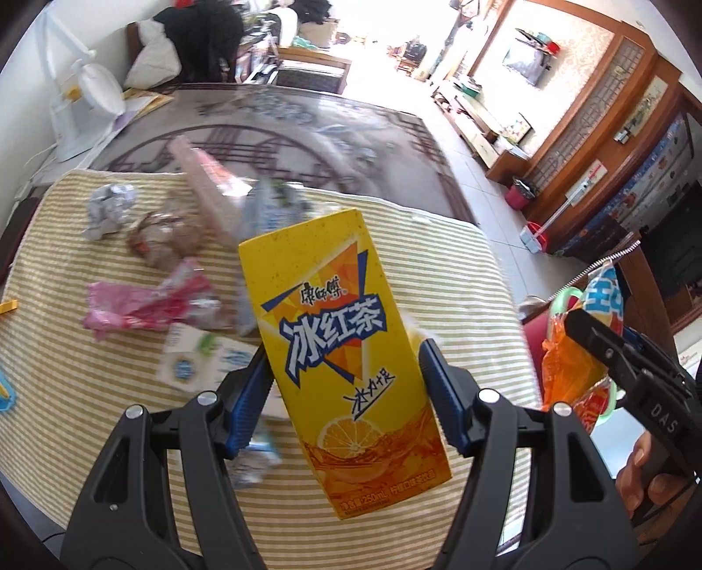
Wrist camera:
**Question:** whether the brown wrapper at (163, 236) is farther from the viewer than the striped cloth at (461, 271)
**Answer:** nope

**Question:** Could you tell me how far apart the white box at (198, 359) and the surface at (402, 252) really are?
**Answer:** 10.3 in

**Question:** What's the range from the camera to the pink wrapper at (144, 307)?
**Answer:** 7.4 in

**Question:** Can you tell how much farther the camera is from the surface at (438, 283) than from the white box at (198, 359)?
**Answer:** 6.1 in

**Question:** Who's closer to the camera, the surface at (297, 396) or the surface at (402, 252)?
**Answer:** the surface at (297, 396)

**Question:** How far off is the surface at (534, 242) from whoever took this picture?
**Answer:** 69.5 in

